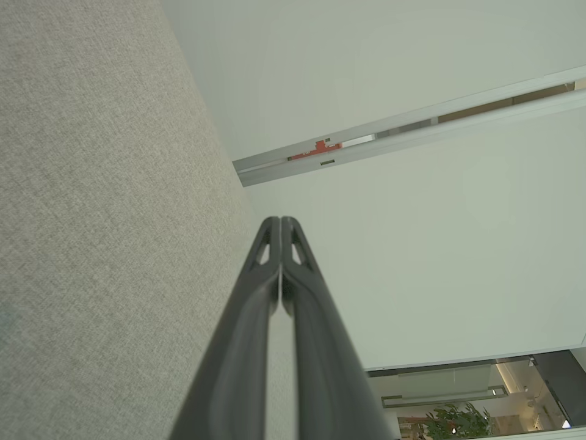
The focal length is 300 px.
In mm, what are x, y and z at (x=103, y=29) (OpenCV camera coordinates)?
(-149, -151, 214)

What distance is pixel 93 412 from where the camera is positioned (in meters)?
0.156

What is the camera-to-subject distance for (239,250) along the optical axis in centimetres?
37.6

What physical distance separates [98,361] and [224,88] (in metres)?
0.636

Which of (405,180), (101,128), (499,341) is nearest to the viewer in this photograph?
(101,128)

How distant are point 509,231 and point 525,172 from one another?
179 millimetres

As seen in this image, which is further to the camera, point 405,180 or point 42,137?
point 405,180

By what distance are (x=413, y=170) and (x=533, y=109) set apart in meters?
0.279

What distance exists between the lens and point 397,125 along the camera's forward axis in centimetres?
70.5

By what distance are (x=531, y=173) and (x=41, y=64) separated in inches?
37.39

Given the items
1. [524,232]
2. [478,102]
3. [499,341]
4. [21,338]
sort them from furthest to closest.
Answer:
[499,341] → [524,232] → [478,102] → [21,338]

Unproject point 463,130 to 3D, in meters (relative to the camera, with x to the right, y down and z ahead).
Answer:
(0.392, -0.207, 0.703)

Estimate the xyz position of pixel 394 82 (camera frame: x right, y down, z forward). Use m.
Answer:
(0.221, -0.300, 0.652)

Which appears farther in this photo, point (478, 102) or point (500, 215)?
point (500, 215)

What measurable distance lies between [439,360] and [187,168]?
1.249 meters

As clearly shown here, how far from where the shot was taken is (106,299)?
0.175m

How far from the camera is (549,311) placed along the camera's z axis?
1.022 metres

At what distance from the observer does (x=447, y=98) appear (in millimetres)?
667

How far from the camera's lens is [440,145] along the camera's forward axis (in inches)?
28.46

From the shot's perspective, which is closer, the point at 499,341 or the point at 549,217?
the point at 549,217

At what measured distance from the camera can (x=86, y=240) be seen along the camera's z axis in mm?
169

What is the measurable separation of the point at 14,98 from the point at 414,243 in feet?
2.965

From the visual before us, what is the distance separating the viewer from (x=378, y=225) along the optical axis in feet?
2.802
